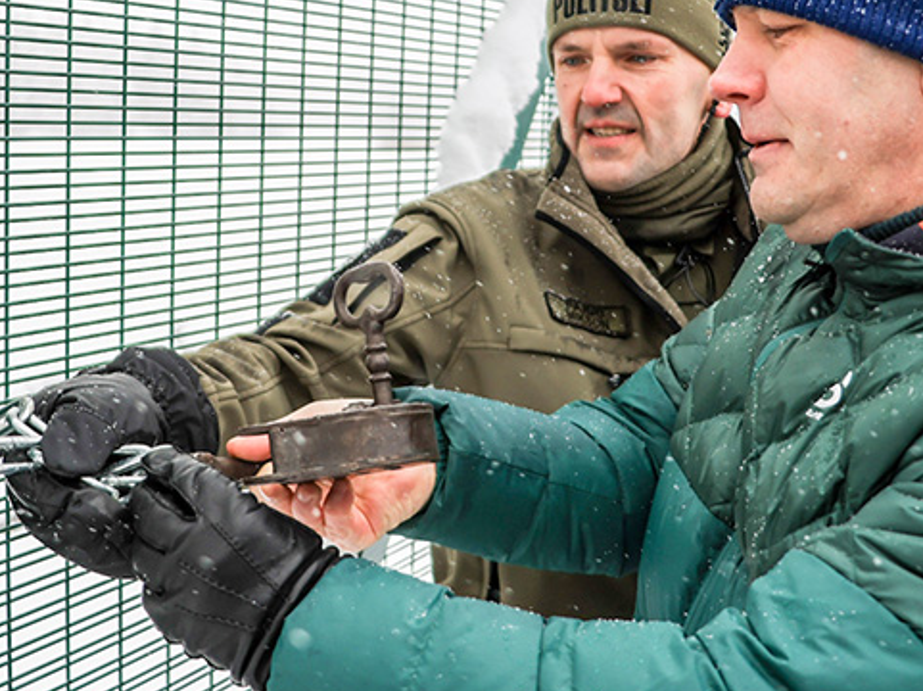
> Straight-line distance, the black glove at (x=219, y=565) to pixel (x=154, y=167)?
2.2 feet
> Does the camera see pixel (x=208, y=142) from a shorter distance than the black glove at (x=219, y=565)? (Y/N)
N
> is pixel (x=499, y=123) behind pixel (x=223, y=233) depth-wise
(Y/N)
Y
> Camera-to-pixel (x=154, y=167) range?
5.4 feet
